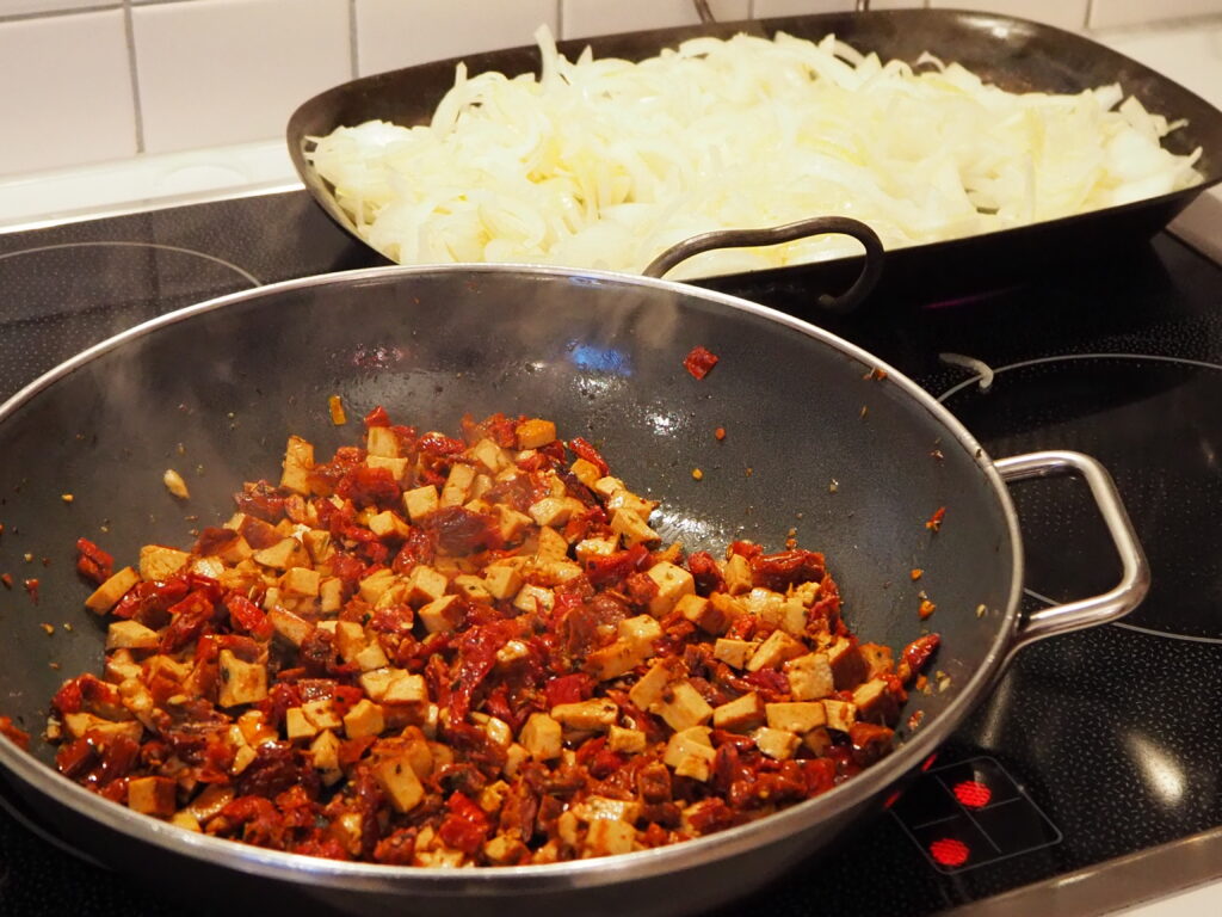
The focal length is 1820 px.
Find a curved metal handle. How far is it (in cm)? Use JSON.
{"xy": [788, 237], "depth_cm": 79.9}
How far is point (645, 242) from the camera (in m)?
0.905
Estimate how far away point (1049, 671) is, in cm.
73.2
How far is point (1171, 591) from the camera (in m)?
0.769
